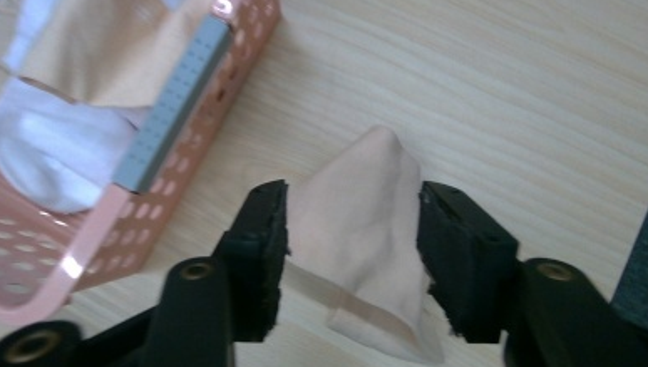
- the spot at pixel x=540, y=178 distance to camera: 21.9 centimetres
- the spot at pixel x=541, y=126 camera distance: 22.4 centimetres
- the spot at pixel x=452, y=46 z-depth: 23.2 centimetres
